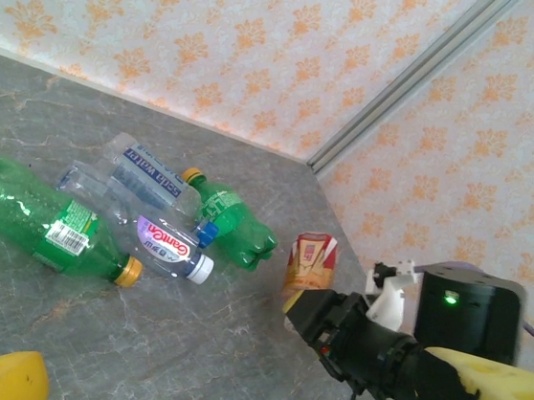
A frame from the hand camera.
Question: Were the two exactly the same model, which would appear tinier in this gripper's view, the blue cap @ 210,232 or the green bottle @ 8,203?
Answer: the blue cap

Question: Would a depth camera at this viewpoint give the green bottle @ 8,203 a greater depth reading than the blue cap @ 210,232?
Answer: no

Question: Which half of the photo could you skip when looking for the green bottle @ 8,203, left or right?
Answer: right

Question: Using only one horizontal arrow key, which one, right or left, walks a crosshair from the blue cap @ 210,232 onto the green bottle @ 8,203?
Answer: left

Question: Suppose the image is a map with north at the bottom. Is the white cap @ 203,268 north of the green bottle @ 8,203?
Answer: yes

